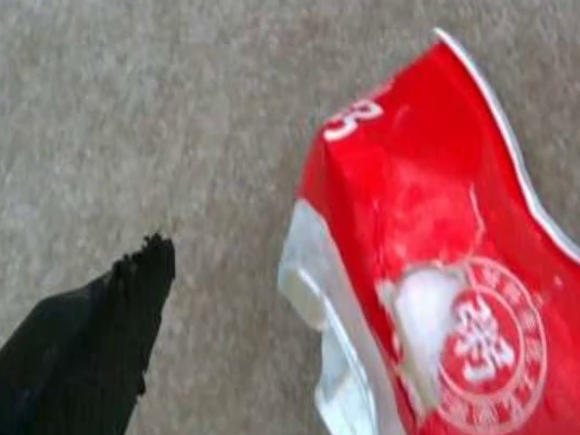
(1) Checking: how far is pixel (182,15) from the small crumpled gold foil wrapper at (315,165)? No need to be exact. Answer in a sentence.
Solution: This photo doesn't show any small crumpled gold foil wrapper.
(2) Let me know whether pixel (147,178) is farther from the camera than 53 cm. Return a boolean.
Solution: False
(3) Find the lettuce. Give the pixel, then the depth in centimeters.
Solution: This photo doesn't show any lettuce.
(4) Locate the wrapper and estimate the distance from the camera (centimeters).
Solution: (496,356), 14 cm
